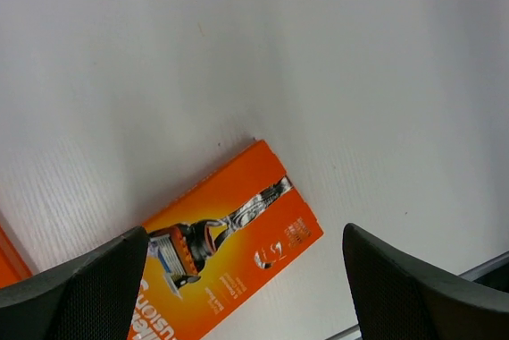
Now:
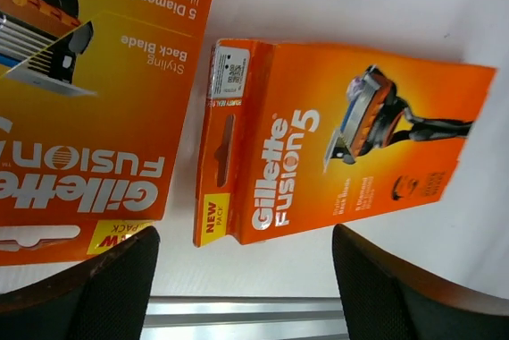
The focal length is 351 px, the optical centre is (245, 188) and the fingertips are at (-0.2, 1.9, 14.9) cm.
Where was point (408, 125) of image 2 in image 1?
[222, 227]
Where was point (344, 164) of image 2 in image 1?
[192, 284]
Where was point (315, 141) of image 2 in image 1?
[156, 290]
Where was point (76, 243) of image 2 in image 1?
out of view
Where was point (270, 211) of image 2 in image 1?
out of view
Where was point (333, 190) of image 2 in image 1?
[200, 301]
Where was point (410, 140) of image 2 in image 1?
[234, 232]
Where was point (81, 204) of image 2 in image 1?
out of view
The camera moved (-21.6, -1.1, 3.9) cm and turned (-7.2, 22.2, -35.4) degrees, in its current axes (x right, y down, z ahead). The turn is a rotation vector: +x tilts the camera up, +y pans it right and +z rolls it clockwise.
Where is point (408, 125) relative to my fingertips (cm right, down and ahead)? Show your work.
In image 1: (222, 227)
Lens distortion: small
With the camera's turn undone = (222, 227) rotated by (7.2, -22.2, 35.4) degrees = (76, 120)
Parallax in x = 76 - 408 = -332 px
Pixels from centre = 76 - 245 = -169 px
Depth = (focal length * move right - pixels from centre * move ahead) / parallax = (351 * (-21.6) - (-169) * 3.9) / (-332) = (-7581.6 - (-659.1)) / (-332) = -6922.5 / (-332) = 20.9 cm
Right of the camera = (x - centre x) * depth / focal length = (408 - 245) * 20.9 / 351 = 9.7 cm
Down from the camera = (y - centre y) * depth / focal length = (125 - 188) * 20.9 / 351 = -3.8 cm
Offset = (right, down, depth) - fingertips = (9.7, -3.8, 20.9) - (-0.2, 1.9, 14.9) = (9.9, -5.7, 6.0) cm
Between the fingers? no
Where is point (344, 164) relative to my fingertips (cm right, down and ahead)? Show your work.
In image 1: (192, 284)
Lens distortion: small
With the camera's turn undone = (192, 284) rotated by (7.2, -22.2, 35.4) degrees = (5, 152)
Parallax in x = 5 - 344 = -339 px
Pixels from centre = 5 - 245 = -240 px
Depth = (focal length * move right - pixels from centre * move ahead) / parallax = (351 * (-21.6) - (-240) * 3.9) / (-339) = (-7581.6 - (-936)) / (-339) = -6645.6 / (-339) = 19.6 cm
Right of the camera = (x - centre x) * depth / focal length = (344 - 245) * 19.6 / 351 = 5.5 cm
Down from the camera = (y - centre y) * depth / focal length = (164 - 188) * 19.6 / 351 = -1.3 cm
Offset = (right, down, depth) - fingertips = (5.5, -1.3, 19.6) - (-0.2, 1.9, 14.9) = (5.7, -3.2, 4.7) cm
Between the fingers? no
